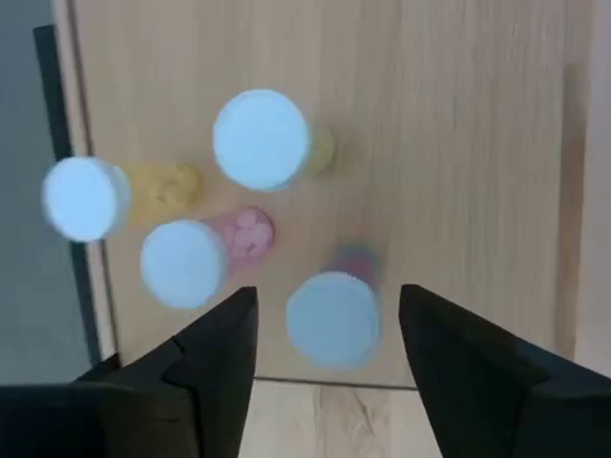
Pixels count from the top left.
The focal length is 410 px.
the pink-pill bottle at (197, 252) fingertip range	4 cm
